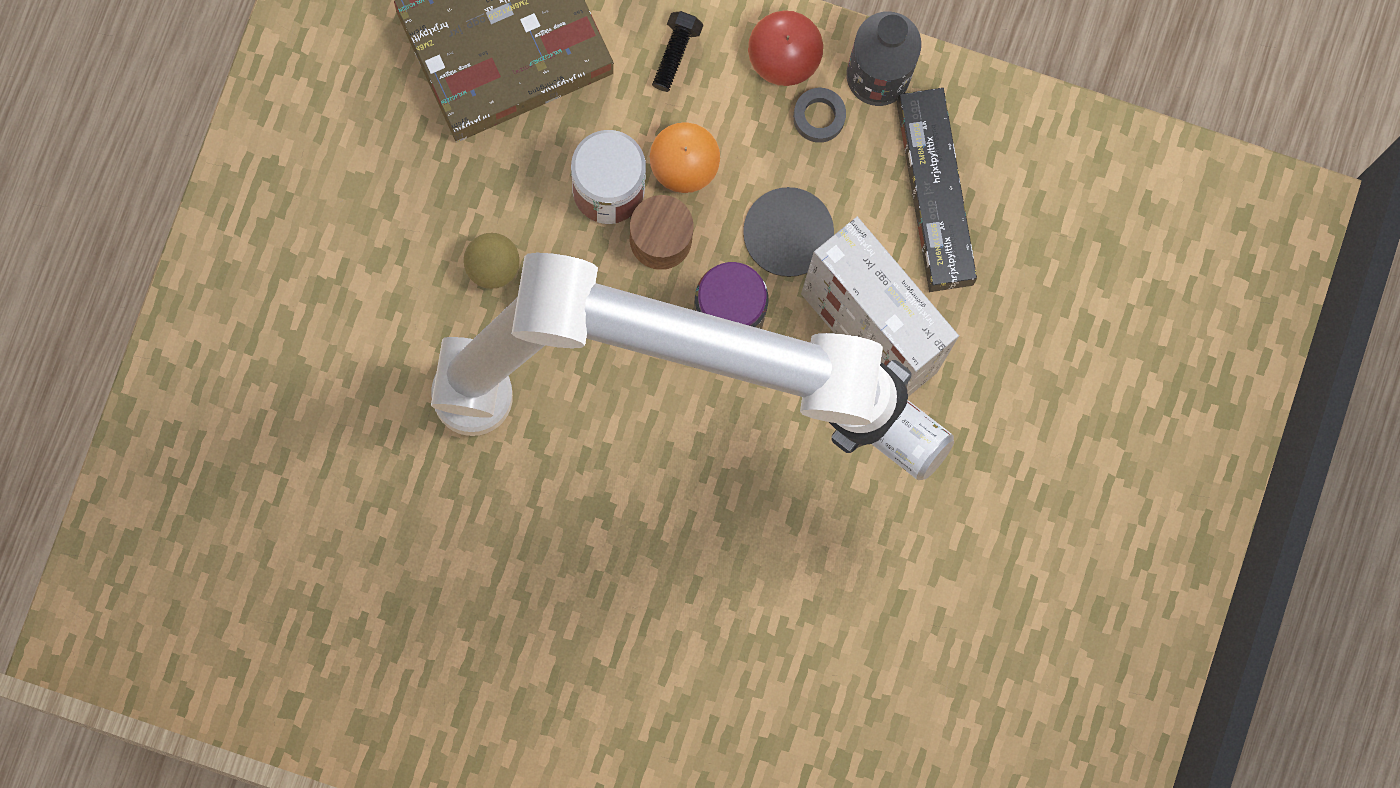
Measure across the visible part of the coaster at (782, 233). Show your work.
Actual size ≈ 9.1 cm
Endpoints: (760, 265), (811, 194)
Size in the image = √((811 - 760)² + (265 - 194)²) = 87 px
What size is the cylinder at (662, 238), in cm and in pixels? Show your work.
Actual size ≈ 7.4 cm
Endpoints: (662, 195), (662, 269)
Size in the image = 269 - 195 = 74 px
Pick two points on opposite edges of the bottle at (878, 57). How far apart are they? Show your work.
Actual size ≈ 6.5 cm
Endpoints: (852, 48), (914, 69)
Size in the image = √((914 - 852)² + (69 - 48)²) = 65 px
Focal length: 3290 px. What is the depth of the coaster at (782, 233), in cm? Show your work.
Distance = focal length × actual size / size in the image = 3290 × 9.1 / 87 = 344.1 cm
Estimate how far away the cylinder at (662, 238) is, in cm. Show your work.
Distance = focal length × actual size / size in the image = 3290 × 7.4 / 74 = 329.0 cm
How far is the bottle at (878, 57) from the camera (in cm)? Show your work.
Distance = focal length × actual size / size in the image = 3290 × 6.5 / 65 = 329.0 cm
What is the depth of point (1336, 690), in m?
3.990
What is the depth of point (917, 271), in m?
3.370
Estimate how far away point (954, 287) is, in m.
3.361
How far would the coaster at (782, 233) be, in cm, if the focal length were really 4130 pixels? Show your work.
Distance = focal length × actual size / size in the image = 4130 × 9.1 / 87 = 432.0 cm
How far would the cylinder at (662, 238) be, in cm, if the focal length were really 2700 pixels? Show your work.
Distance = focal length × actual size / size in the image = 2700 × 7.4 / 74 = 270.0 cm
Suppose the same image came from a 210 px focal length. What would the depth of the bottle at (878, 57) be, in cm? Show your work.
Distance = focal length × actual size / size in the image = 210 × 6.5 / 65 = 21.0 cm
